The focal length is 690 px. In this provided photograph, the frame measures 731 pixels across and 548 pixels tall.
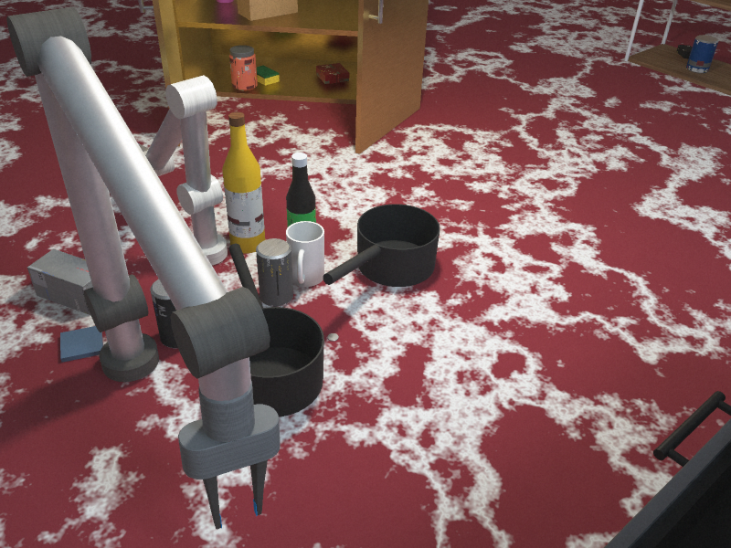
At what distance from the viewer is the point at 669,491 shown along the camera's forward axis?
517 millimetres

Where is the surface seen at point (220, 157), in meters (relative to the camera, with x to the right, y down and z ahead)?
(-0.383, -0.308, 1.829)

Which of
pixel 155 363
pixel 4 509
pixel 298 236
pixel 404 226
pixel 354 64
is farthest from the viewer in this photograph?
pixel 354 64

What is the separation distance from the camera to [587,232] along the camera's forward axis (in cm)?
159.2

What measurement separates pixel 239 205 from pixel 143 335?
343 mm

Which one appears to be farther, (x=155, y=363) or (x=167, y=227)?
(x=155, y=363)

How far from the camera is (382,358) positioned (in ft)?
4.086

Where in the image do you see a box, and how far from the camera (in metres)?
[61,279], 1.289 metres

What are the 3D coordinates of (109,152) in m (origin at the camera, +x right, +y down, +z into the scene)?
(-0.291, -0.137, 0.785)

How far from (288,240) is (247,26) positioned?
93.9cm

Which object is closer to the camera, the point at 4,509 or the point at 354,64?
the point at 4,509

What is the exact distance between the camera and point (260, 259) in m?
1.287

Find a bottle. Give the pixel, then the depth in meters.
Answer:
(243, 189), 1.394 meters

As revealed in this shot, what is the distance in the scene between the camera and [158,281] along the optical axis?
120.7 cm

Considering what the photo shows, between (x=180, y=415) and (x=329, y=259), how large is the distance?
0.492 metres

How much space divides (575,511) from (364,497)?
12.09 inches

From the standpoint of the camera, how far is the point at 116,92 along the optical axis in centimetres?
214.3

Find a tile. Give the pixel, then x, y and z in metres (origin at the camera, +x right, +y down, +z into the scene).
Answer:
[80,343], at (-0.510, 0.125, 1.240)

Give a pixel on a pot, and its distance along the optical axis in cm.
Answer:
(393, 234), 152.8 cm

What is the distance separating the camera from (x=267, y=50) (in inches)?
93.18

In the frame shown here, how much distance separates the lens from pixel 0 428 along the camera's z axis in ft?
3.593
